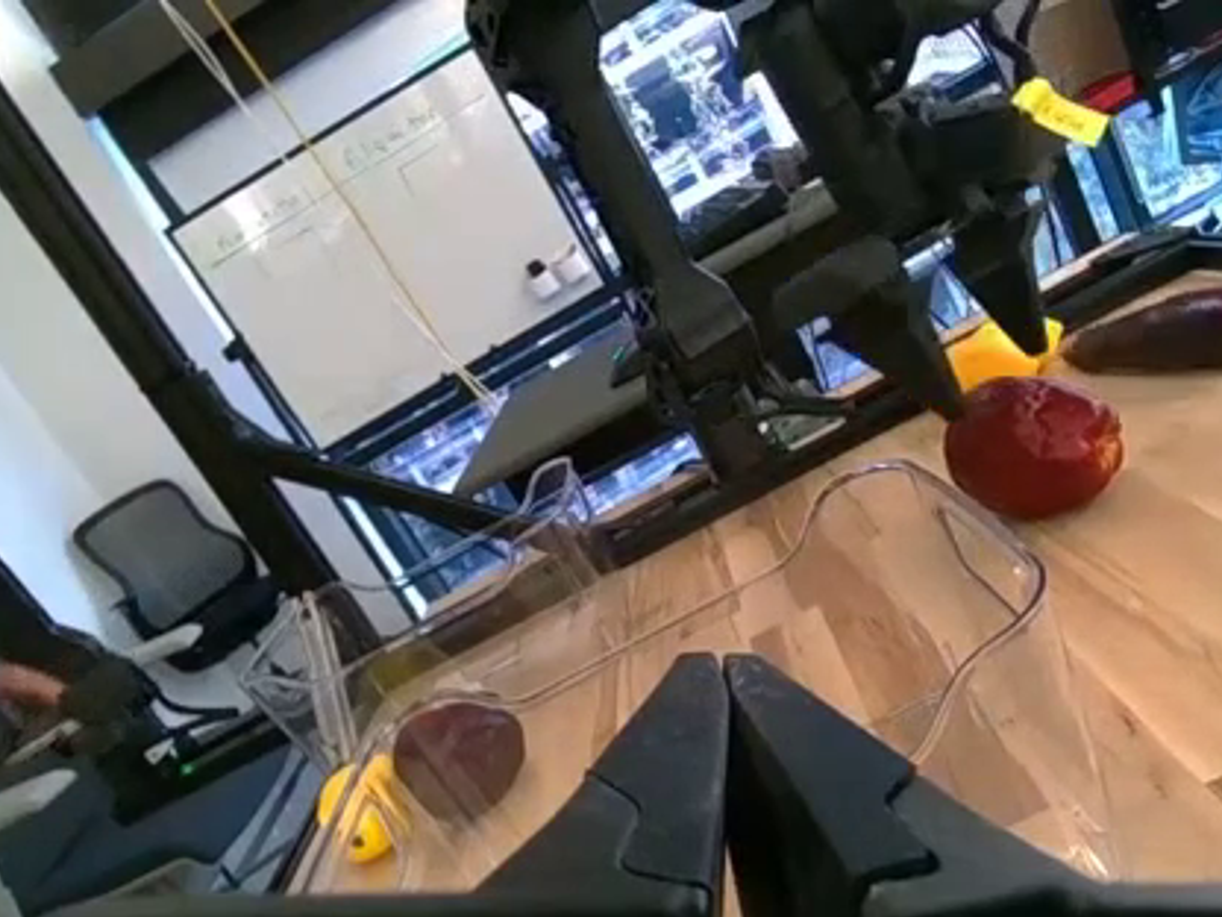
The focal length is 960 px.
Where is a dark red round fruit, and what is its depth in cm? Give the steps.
Location: (1032, 439)
Endpoints: (944, 448), (1120, 448)
Apparent size = 1120 - 944 = 176 px
Actual size ≈ 8.7 cm
Distance = focal length · actual size / apparent size = 960 · 8.7 / 176 = 47.5 cm
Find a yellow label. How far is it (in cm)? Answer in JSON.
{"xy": [1079, 121], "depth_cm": 41.8}
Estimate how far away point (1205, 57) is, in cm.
213.9
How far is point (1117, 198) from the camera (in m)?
2.613
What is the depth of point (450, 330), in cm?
331.4
